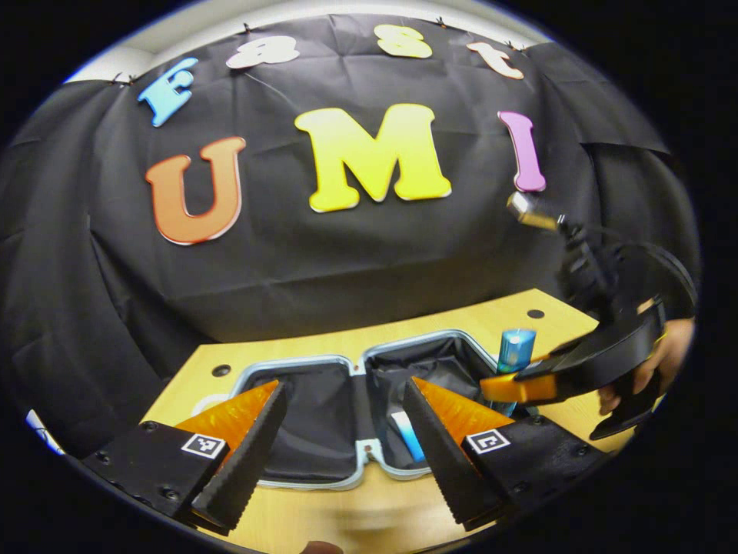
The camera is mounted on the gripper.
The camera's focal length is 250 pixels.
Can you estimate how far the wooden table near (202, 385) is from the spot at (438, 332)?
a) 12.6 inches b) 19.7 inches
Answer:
b
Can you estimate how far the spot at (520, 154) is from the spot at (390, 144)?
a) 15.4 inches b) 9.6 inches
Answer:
a
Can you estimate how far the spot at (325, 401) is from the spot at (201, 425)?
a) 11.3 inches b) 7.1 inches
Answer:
a
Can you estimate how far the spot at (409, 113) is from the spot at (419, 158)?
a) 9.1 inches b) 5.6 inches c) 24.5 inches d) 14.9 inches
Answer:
b
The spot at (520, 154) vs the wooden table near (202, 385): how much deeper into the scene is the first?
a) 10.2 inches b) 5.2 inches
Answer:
b
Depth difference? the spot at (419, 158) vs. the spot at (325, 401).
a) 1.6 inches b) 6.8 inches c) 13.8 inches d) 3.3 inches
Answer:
b
